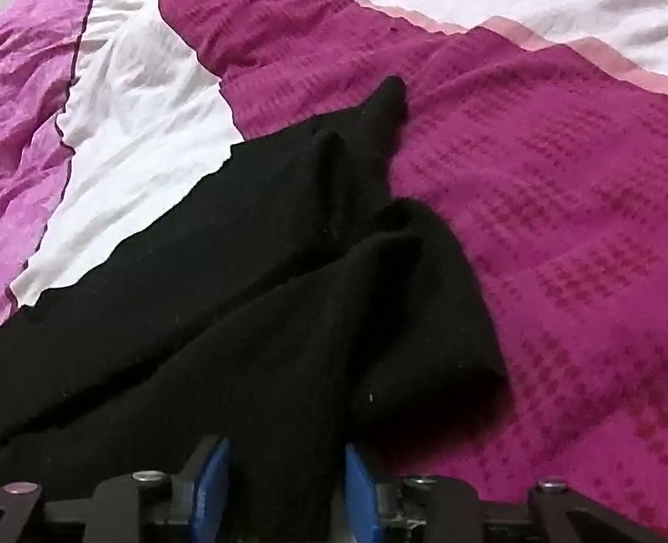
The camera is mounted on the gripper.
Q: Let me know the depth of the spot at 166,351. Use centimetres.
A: 26.2 cm
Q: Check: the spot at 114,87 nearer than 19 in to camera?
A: No
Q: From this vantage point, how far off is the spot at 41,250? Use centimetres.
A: 58.2 cm
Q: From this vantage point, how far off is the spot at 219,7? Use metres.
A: 0.643 m
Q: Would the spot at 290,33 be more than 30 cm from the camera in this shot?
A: Yes
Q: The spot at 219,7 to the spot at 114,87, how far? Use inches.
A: 8.5 in
